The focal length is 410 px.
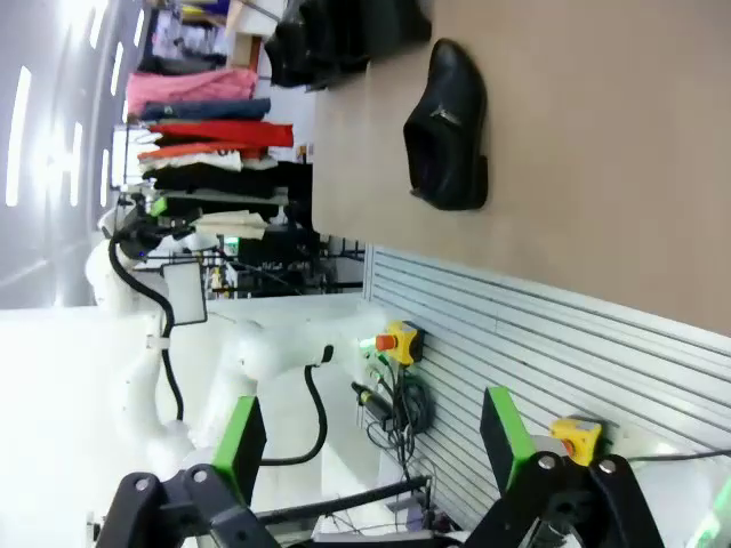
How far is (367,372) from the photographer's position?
1035 millimetres

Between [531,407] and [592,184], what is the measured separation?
1.350 feet

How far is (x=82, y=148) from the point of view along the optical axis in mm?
4021

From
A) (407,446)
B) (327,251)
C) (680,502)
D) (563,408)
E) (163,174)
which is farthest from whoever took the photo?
(327,251)

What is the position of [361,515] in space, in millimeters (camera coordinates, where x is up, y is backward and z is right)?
(-634, -1007, -2)

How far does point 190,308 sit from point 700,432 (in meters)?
1.238

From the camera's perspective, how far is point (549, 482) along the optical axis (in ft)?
0.289

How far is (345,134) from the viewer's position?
3.045ft

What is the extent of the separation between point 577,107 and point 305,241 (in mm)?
3040

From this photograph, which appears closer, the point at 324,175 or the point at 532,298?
the point at 532,298

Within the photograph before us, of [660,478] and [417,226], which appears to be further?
[417,226]

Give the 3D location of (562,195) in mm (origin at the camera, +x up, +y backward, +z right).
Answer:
(100, -433, 231)

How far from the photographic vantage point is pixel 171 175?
184.5 cm

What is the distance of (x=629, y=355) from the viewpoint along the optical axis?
1.584 feet

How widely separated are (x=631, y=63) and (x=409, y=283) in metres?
0.720

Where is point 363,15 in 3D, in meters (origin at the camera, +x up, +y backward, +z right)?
(0.495, -0.656, 0.003)

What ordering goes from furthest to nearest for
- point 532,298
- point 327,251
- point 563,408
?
1. point 327,251
2. point 532,298
3. point 563,408

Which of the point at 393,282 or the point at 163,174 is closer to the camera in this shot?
the point at 393,282

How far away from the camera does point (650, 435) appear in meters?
0.440

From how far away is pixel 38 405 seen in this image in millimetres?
904

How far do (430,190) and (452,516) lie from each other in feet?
2.412

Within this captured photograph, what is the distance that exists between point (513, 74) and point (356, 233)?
511mm

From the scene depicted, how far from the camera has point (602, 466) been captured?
9.0cm
